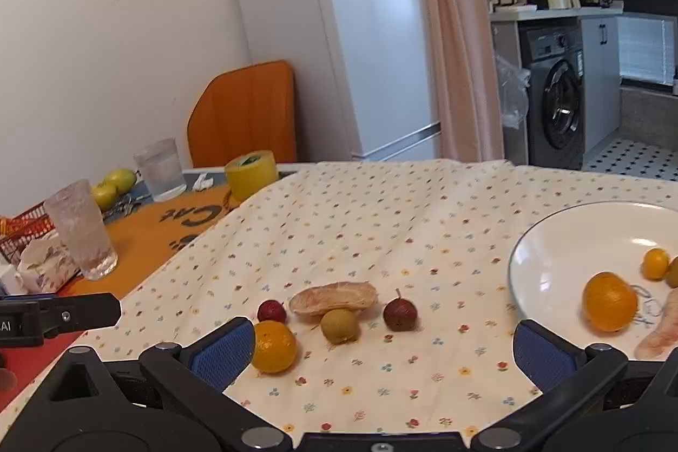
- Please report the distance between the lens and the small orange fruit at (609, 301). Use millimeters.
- Around 232mm.
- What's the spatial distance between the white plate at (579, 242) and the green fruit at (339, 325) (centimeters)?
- Around 21.2cm.
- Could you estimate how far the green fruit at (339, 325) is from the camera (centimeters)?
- Around 29.0cm.
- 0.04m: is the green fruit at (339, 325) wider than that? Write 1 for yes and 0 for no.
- 0
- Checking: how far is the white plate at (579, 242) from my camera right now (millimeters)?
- Around 318mm.
